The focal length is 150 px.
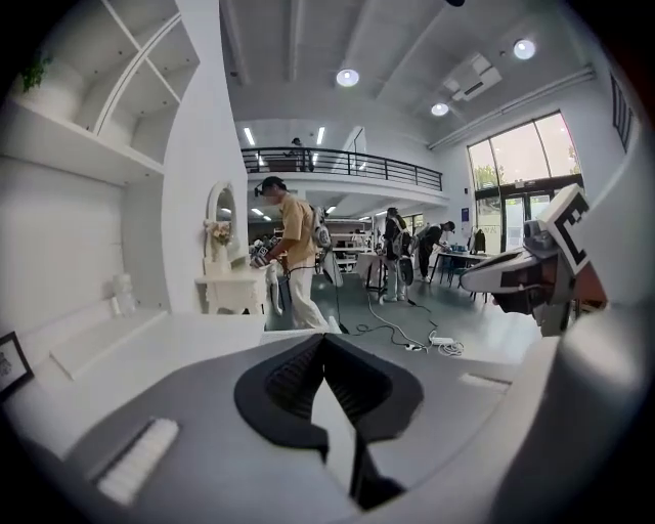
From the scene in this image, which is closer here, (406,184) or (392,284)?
(392,284)

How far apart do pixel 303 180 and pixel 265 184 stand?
10.429 feet

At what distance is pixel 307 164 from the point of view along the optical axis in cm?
421.1

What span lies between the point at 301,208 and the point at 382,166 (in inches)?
180.18

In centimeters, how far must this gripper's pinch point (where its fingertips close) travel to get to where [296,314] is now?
144.8

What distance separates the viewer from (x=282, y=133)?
4.357 metres

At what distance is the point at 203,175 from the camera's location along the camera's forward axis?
92.9cm

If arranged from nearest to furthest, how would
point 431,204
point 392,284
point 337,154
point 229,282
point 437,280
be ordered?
point 229,282 → point 392,284 → point 437,280 → point 337,154 → point 431,204

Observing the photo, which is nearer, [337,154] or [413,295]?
[413,295]

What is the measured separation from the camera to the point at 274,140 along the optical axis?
14.758 feet

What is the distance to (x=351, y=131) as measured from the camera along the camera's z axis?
439.1 cm

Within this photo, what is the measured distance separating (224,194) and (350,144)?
16.950ft

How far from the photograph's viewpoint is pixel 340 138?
4.551 meters

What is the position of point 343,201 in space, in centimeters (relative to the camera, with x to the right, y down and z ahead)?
(69.4, -201.9, 516.8)

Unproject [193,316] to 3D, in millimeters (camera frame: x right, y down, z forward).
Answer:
(-448, 202, 422)

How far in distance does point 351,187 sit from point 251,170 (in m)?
3.007

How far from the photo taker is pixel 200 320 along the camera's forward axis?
405 mm

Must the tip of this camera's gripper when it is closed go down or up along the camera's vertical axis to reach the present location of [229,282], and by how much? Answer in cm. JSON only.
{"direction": "down", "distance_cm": 11.5}

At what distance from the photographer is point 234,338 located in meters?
0.349

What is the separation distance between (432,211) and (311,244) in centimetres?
641.0

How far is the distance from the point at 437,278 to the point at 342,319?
3009mm

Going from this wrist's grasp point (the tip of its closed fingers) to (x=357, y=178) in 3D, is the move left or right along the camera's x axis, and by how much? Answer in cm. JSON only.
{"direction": "right", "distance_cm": 100.7}

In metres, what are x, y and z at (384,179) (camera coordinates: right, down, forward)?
(1.913, -2.494, 4.353)

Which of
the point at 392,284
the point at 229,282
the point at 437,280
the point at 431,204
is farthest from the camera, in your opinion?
the point at 431,204

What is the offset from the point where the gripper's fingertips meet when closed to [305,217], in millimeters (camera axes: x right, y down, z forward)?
(-161, -405, 1168)

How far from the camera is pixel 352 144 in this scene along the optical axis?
184.58 inches

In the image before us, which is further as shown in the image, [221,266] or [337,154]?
[337,154]
